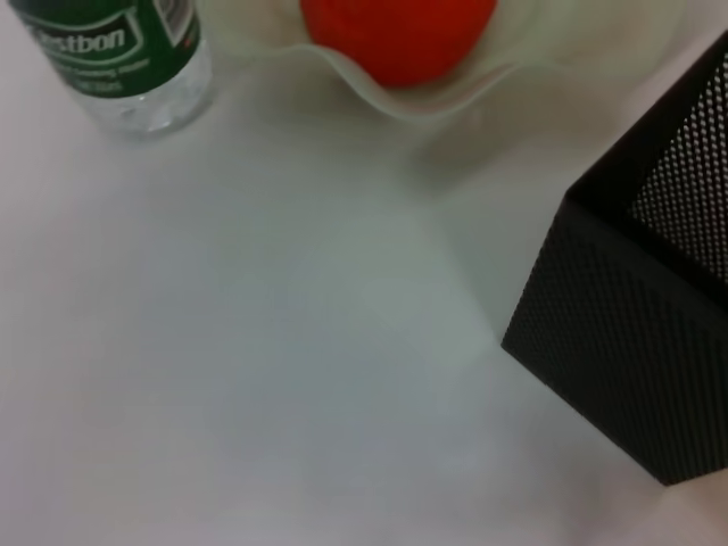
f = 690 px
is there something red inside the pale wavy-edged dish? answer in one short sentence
yes, there's a red object in it.
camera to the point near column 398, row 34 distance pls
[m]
approx. 0.257 meters
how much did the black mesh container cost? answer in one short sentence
i can't tell its price from the photo.
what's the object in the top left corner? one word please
bottle
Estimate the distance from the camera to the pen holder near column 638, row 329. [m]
approx. 0.171 meters
